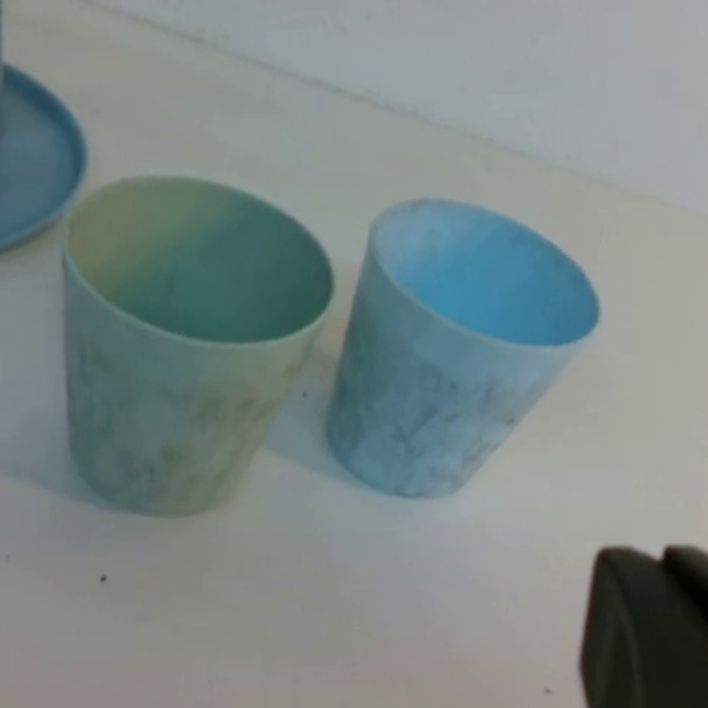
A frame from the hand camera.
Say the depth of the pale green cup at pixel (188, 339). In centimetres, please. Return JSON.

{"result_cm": 22.4}

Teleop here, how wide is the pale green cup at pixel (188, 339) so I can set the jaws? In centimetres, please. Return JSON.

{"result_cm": 6.9}

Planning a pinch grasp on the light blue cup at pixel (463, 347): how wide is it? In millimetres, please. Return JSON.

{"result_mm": 68}

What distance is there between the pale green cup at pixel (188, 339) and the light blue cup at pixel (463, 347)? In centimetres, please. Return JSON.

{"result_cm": 8.5}

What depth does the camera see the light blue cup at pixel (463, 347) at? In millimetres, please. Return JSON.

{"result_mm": 261}

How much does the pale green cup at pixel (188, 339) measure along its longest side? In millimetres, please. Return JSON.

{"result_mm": 106}

